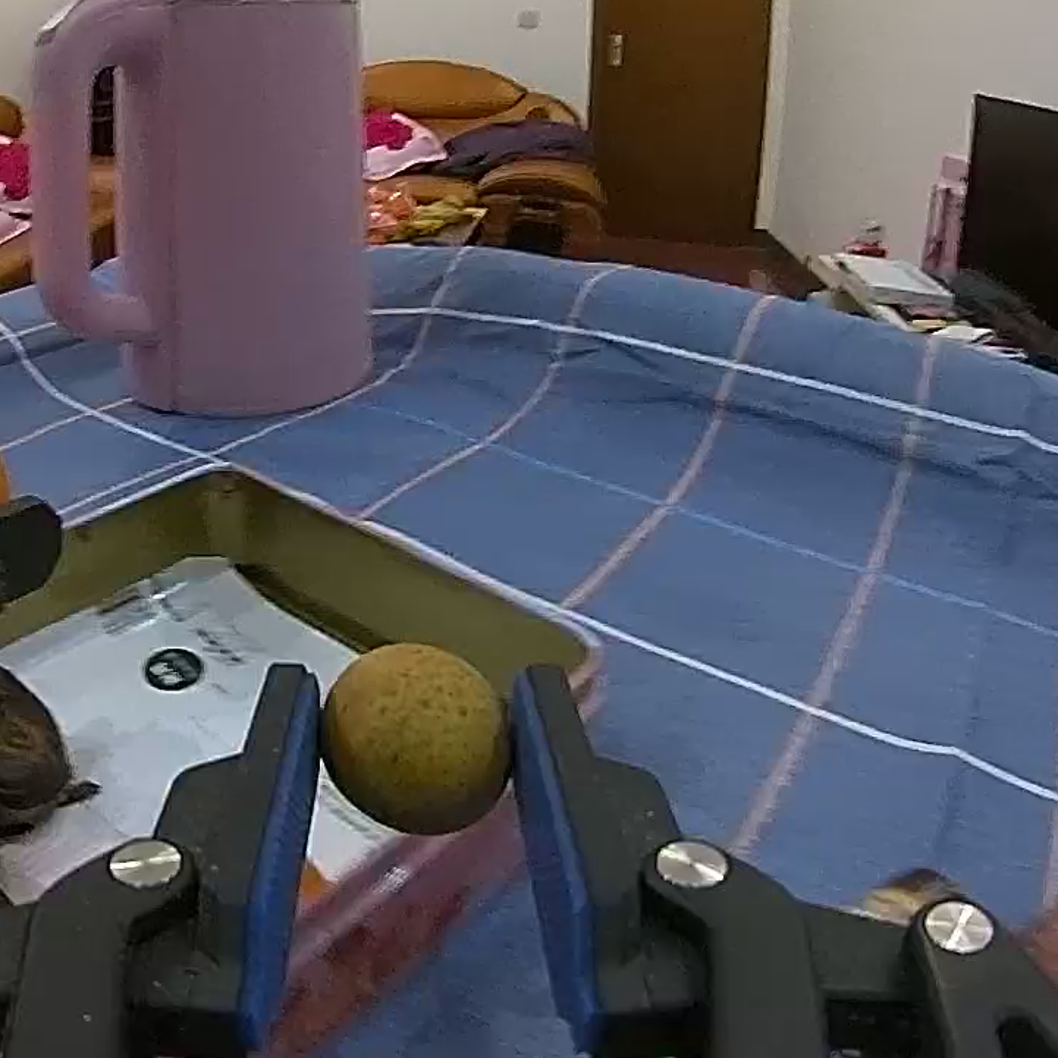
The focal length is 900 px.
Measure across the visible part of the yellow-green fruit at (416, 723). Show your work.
Actual span ~ 2.6 cm
Edges: (416, 644), (416, 834)
Apparent span = 834 - 644 = 190 px
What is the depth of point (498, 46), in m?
3.986
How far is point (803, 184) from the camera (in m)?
3.674
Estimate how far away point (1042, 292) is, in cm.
147.4
